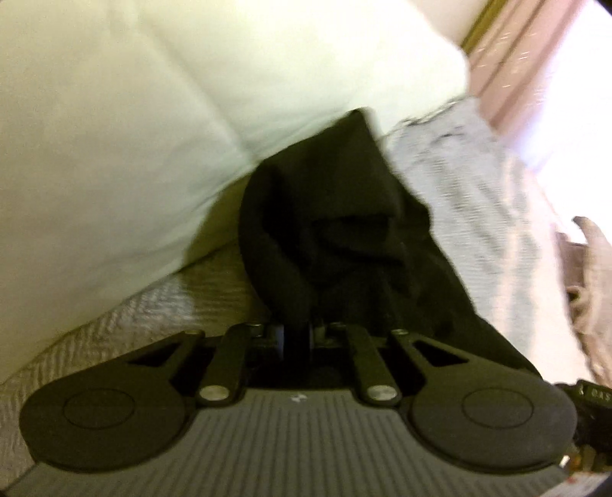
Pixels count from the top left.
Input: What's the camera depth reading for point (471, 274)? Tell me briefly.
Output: Maybe 13.7 inches.
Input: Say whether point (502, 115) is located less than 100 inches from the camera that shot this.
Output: yes
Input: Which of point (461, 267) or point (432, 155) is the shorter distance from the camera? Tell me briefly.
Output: It's point (461, 267).
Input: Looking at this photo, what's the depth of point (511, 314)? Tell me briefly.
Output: Roughly 13.5 inches.
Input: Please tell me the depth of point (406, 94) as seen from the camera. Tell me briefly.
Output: 14.1 inches from the camera.
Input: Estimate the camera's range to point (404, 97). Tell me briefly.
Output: Maybe 14.0 inches.
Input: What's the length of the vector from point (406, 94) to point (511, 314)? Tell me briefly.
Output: approx 14.1 inches
